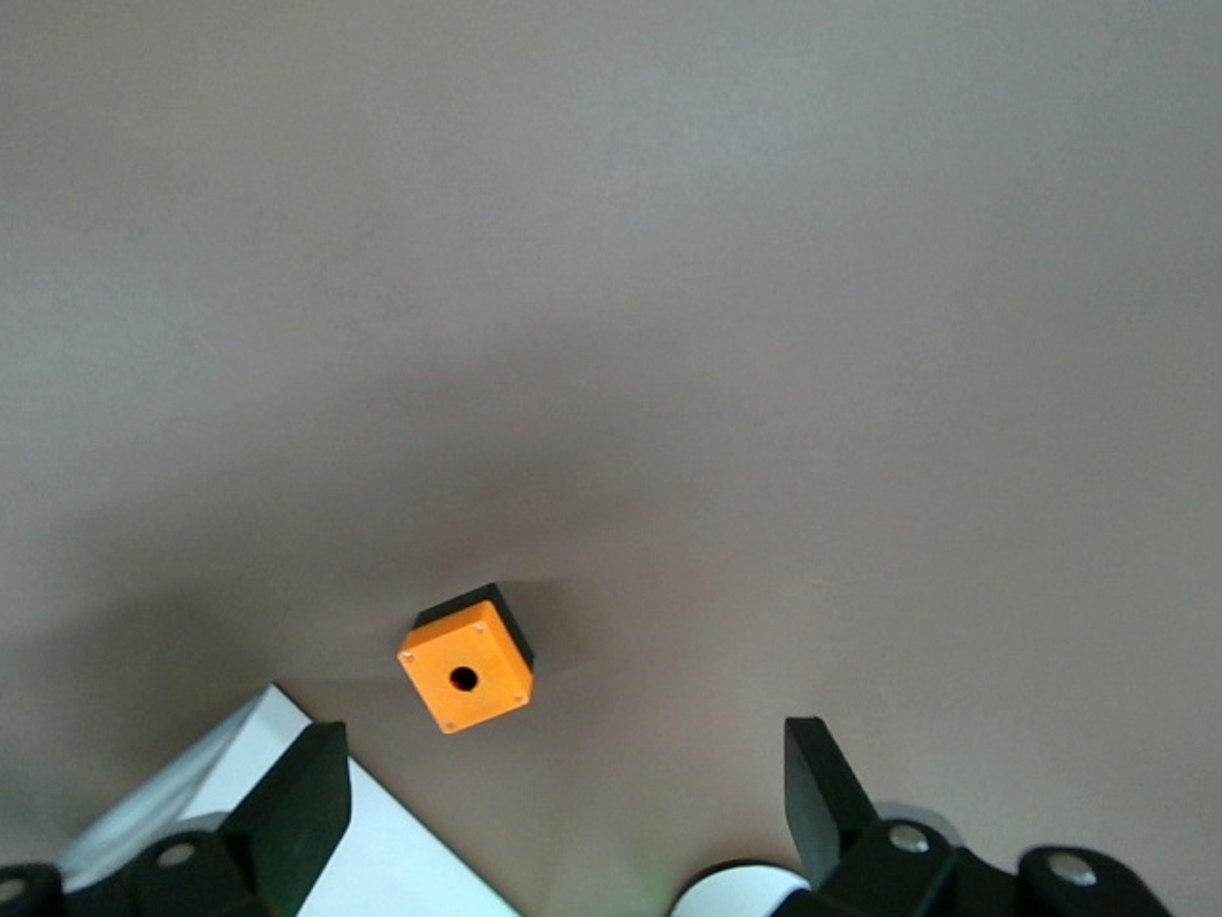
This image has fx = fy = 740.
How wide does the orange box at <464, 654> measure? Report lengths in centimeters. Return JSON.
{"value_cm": 8.8}
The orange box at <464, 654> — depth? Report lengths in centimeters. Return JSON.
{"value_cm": 54.1}
